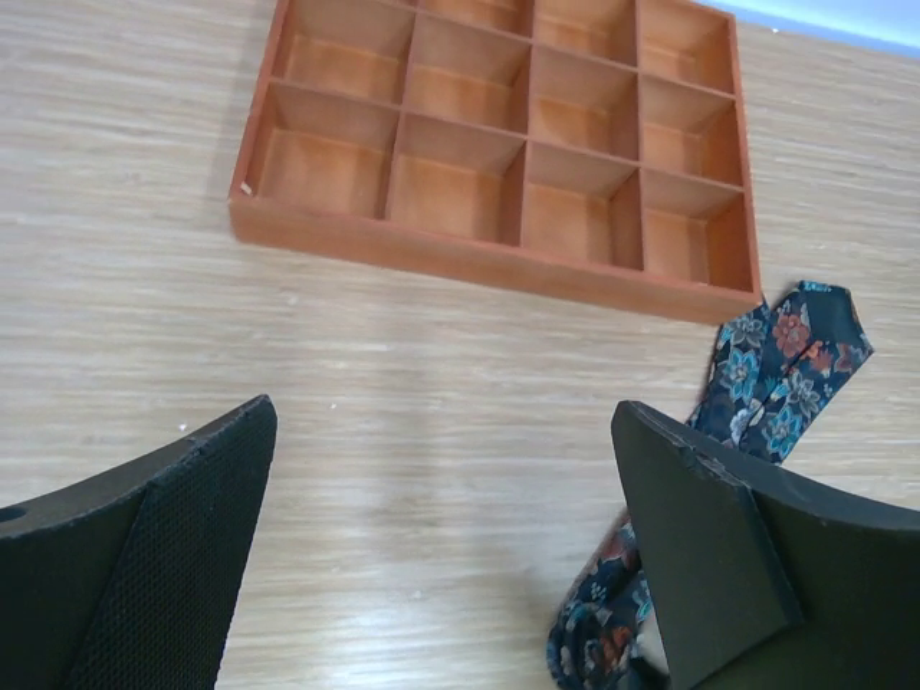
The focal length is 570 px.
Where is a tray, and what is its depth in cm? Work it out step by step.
Location: (544, 147)
Edge pixels: (257, 84), (748, 171)
Apparent size = √((748 − 257)² + (171 − 84)²) = 499 px
Actual size ≈ 34.2 cm
Distance from the camera = focal length × actual size ÷ apparent size = 570 × 34.2 ÷ 499 = 39.1 cm
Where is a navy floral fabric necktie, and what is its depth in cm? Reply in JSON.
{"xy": [784, 360], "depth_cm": 41.5}
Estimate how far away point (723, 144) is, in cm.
43.5
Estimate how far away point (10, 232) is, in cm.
32.0
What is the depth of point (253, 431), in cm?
13.3
